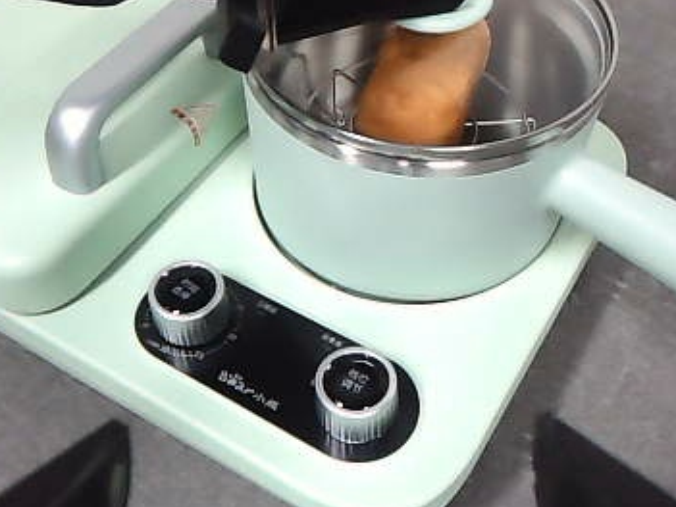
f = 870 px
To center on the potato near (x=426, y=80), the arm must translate right.
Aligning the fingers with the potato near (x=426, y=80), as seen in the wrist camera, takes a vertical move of 0.3 centimeters up.
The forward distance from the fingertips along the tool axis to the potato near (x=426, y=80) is 25.7 centimeters.
